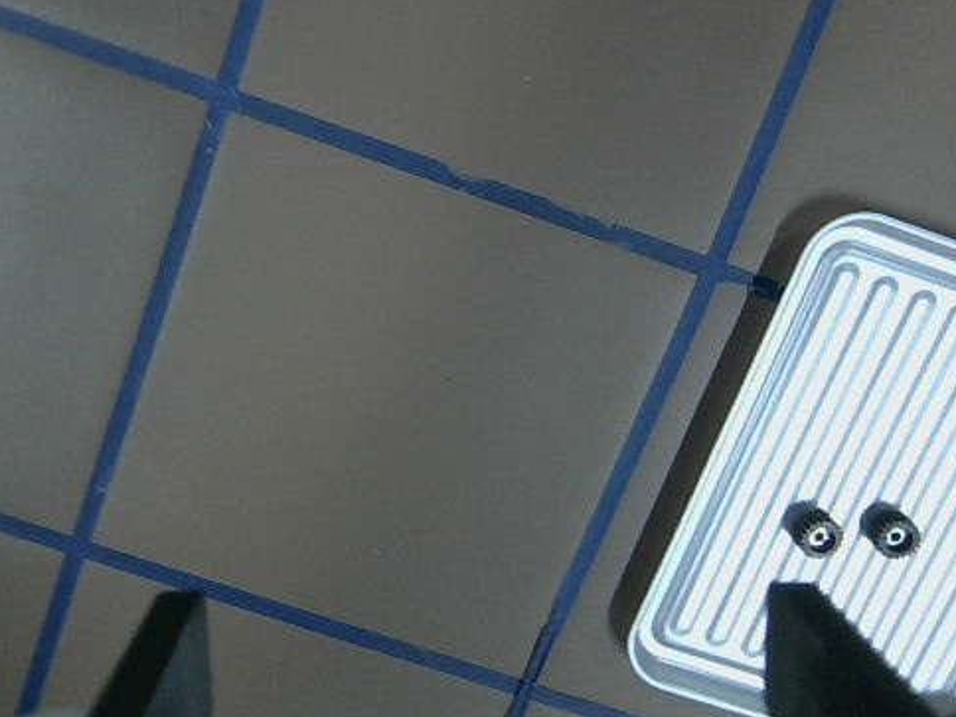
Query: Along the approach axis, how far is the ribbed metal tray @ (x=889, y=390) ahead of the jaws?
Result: About 28.0 cm.
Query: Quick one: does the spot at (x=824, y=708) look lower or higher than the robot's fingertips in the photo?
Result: The spot at (x=824, y=708) is lower in the photo.
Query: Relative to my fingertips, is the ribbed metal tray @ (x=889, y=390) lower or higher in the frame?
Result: The ribbed metal tray @ (x=889, y=390) is higher in the frame.
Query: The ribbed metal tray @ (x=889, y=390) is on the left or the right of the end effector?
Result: I'm going with right.
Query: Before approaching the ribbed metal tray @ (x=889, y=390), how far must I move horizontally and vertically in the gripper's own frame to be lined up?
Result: Move the gripper 21.6 cm right and 2.8 cm down.
